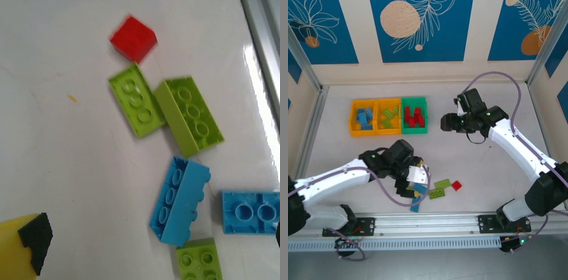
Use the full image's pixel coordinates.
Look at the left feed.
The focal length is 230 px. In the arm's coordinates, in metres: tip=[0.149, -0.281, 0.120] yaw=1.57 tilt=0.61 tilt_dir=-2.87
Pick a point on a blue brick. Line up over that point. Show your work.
Blue brick: at (180, 200)
Going straight down, the gripper lands at: (181, 201)
Gap right in the picture ≈ -0.001 m
Gap up in the picture ≈ 0.001 m
Picture right, in the arm's axes = (cos(yaw), sin(yaw)) = (cos(1.57), sin(1.57)) = (0.001, 1.000)
Picture up, in the arm's axes = (-sin(yaw), cos(yaw)) = (-1.000, 0.001)
Move = gap right × picture right + gap up × picture up = -0.001 × (0.001, 1.000) + 0.001 × (-1.000, 0.001) = (-0.001, -0.001) m
New position = tip + move = (0.149, -0.281) + (-0.001, -0.001) = (0.148, -0.282) m
Length of the move = √((-0.001)² + (-0.001)²) = 0.001 m
Lined up to begin with (within 0.02 m)? 0.001 < 0.02, so yes
